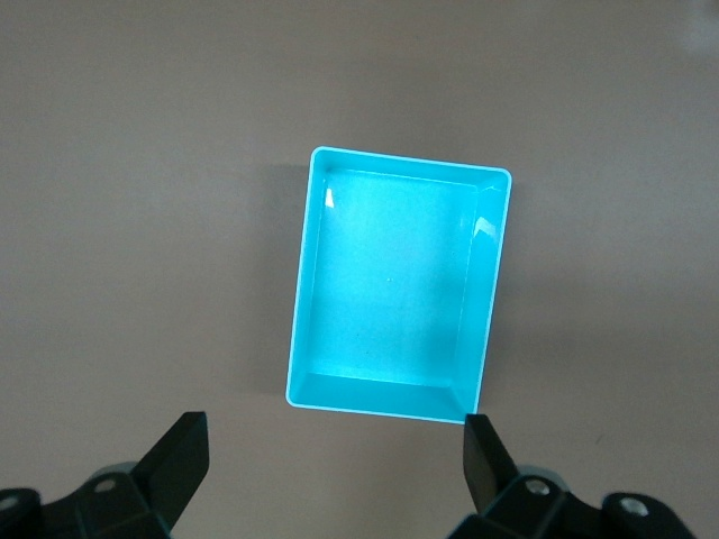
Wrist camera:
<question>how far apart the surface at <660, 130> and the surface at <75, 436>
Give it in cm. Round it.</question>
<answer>97 centimetres</answer>
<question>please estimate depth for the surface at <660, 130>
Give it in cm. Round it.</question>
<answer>62 centimetres</answer>
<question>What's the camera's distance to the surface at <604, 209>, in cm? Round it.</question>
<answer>63 centimetres</answer>
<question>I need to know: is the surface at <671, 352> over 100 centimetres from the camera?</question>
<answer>no</answer>
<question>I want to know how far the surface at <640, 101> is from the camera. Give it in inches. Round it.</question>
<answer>24 inches</answer>
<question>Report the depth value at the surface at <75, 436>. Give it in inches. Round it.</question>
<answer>25 inches</answer>
